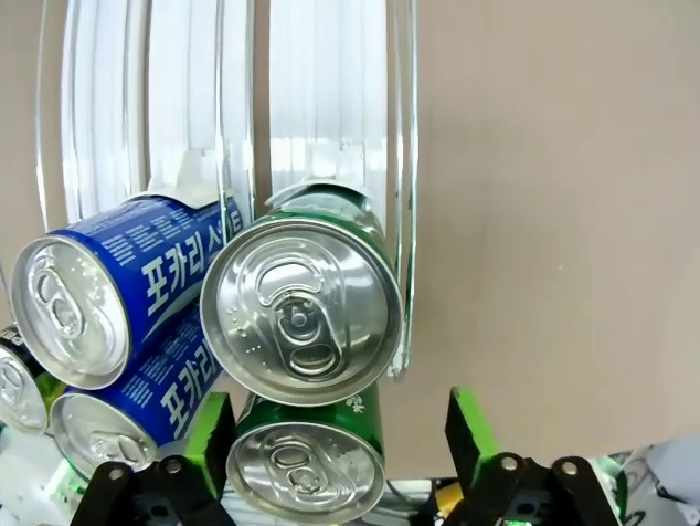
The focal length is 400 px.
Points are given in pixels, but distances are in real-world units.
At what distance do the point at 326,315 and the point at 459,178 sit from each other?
6.27 inches

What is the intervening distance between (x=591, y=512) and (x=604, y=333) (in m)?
0.23

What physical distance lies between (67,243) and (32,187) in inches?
8.27

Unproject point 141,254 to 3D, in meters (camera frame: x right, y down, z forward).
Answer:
(-0.066, -0.003, 0.116)

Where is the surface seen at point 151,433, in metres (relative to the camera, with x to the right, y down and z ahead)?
(-0.066, 0.056, 0.114)

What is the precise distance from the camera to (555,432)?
281 millimetres

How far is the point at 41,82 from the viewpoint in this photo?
0.676ft

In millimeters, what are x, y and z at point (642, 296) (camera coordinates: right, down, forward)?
(219, 24, 246)

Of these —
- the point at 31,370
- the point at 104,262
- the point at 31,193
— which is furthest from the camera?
the point at 31,193

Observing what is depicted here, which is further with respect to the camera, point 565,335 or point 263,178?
point 565,335

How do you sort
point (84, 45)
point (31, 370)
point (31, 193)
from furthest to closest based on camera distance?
point (31, 193) > point (84, 45) > point (31, 370)

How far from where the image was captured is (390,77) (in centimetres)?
20.9

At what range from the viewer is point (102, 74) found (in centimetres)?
20.2

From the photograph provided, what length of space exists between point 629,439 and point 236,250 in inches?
15.16

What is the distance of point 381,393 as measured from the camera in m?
0.27

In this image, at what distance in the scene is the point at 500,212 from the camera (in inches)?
9.12

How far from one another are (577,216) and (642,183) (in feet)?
0.20

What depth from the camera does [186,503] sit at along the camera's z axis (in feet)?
0.26

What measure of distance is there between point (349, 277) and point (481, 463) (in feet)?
0.20

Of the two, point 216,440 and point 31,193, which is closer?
point 216,440

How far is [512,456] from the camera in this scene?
0.09 m

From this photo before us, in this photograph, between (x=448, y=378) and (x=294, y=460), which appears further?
(x=448, y=378)

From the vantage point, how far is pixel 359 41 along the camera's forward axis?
7.79 inches
